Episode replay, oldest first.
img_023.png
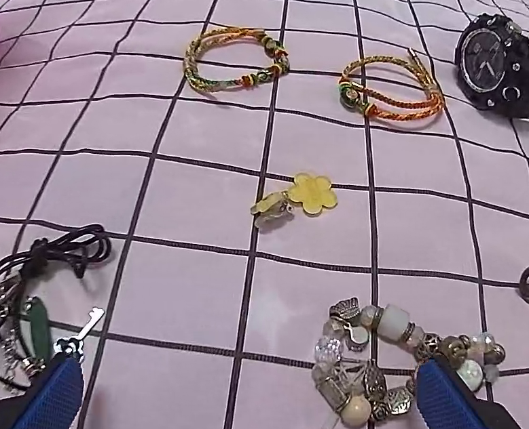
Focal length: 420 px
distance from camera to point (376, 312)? About 0.141 metres.
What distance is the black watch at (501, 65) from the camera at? About 0.193 metres.
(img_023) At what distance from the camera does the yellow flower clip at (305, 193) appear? About 0.172 metres.
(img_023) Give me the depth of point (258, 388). About 0.127 metres.
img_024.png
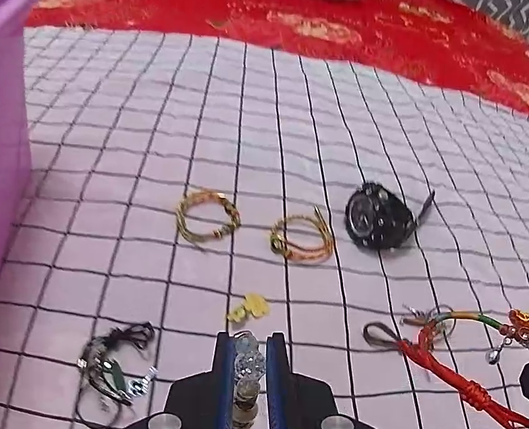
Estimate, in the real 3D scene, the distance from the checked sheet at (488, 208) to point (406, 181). About 0.123 metres.
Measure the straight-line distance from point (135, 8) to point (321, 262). About 0.716 metres.
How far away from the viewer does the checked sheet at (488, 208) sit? About 0.481 metres.
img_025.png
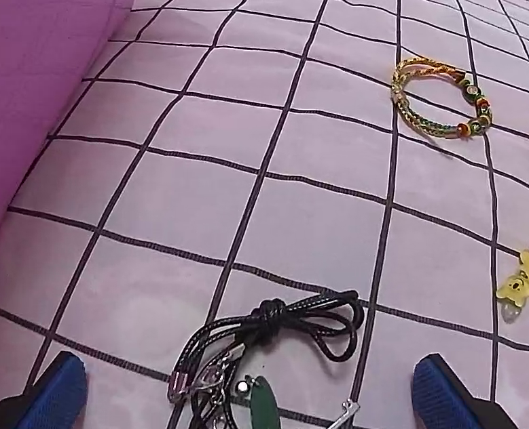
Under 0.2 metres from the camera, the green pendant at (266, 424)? Yes.
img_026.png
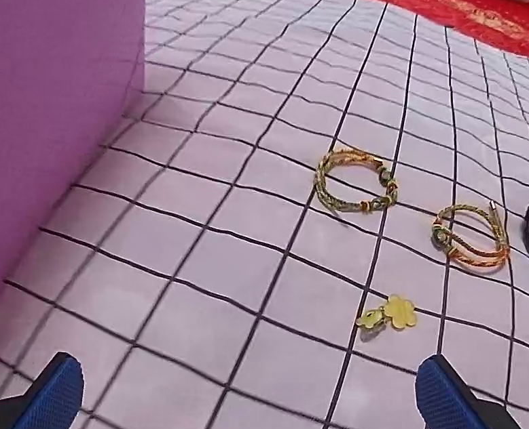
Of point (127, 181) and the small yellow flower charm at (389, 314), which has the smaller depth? The small yellow flower charm at (389, 314).
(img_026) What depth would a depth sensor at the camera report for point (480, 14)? About 0.683 metres.
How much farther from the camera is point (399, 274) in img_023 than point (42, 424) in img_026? 0.075 metres.
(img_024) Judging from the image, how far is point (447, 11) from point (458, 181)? About 1.289 metres.
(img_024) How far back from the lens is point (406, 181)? About 0.479 metres.
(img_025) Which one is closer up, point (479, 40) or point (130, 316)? Point (130, 316).
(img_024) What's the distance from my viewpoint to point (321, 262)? About 0.362 metres.
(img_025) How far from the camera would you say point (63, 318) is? About 0.117 metres.
